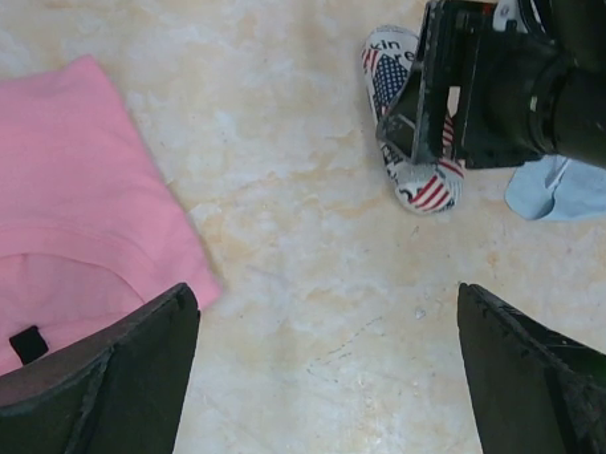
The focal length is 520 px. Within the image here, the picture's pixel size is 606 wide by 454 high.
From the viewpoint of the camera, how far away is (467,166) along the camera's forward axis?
0.325 metres

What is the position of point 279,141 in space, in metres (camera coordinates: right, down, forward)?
(-0.018, -0.065, 0.399)

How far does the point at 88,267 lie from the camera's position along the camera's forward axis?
1.032 ft

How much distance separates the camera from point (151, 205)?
34.1cm

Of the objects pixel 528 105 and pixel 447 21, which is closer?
pixel 528 105

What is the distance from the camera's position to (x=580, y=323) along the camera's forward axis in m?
0.424

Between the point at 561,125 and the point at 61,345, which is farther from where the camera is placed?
the point at 61,345

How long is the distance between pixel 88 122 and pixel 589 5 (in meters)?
0.292

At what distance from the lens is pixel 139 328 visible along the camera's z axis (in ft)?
0.359

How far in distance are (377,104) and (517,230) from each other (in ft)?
0.534

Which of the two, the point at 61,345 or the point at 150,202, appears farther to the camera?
the point at 150,202

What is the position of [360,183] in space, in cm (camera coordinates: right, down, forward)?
(4.5, -3.4, 40.6)

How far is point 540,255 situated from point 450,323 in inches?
4.39

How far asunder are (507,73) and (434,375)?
21.4 centimetres

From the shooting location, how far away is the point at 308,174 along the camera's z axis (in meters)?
0.396

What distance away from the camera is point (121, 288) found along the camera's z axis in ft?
1.038

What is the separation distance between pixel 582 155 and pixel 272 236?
8.14 inches

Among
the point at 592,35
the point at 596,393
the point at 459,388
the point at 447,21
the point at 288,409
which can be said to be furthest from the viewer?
the point at 459,388

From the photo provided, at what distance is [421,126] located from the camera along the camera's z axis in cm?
32.5

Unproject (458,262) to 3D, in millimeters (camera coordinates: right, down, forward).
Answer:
(124, 28, 409)

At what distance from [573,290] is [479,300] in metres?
0.359

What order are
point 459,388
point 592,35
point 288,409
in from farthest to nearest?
point 459,388 > point 288,409 > point 592,35

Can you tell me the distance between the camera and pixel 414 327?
0.382 metres
